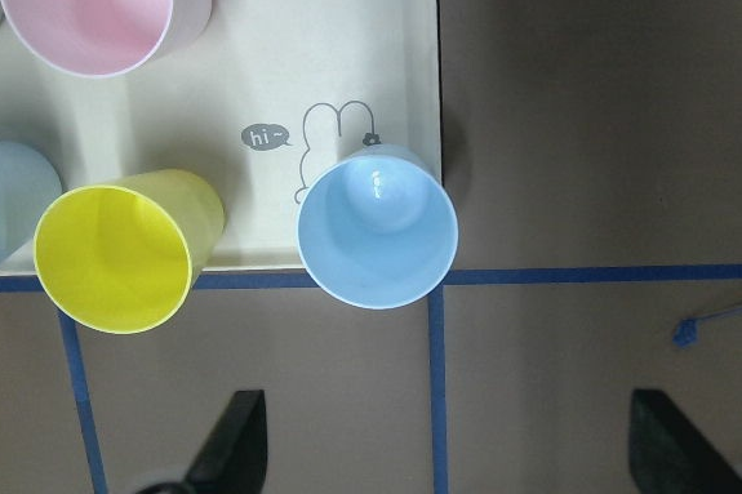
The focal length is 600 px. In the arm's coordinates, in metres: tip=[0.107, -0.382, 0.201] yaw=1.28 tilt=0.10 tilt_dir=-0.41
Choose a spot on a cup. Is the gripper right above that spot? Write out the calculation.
Cup: at (124, 245)
Going straight down, the gripper lands at: (436, 238)
Gap right in the image: about -0.174 m
Gap up in the image: about -0.010 m
Image right, in the arm's axes = (cos(yaw), sin(yaw)) = (cos(1.28), sin(1.28)) = (0.287, 0.958)
Image up, in the arm's axes = (-sin(yaw), cos(yaw)) = (-0.958, 0.287)
Move = gap right * image right + gap up * image up = -0.174 * (0.287, 0.958) + (-0.010) * (-0.958, 0.287) = (-0.040, -0.170) m
Goal = tip + move = (0.107, -0.382) + (-0.040, -0.170) = (0.067, -0.552) m
Distance to move = sqrt((-0.040)^2 + (-0.170)^2) = 0.175 m
Lined up (within 0.02 m)? 0.175 >= 0.02, so no
